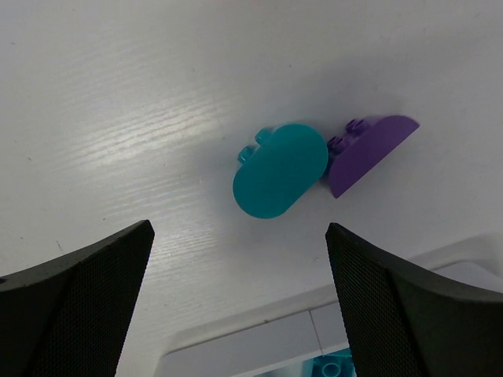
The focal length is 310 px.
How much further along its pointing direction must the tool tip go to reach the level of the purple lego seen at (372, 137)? 51 millimetres.
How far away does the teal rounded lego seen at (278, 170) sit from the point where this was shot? 173 millimetres.
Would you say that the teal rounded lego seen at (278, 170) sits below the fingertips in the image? No.
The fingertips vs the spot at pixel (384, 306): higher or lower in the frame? Higher.
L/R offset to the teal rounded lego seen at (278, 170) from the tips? 21 millimetres to the right.
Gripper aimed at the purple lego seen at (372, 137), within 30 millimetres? No.
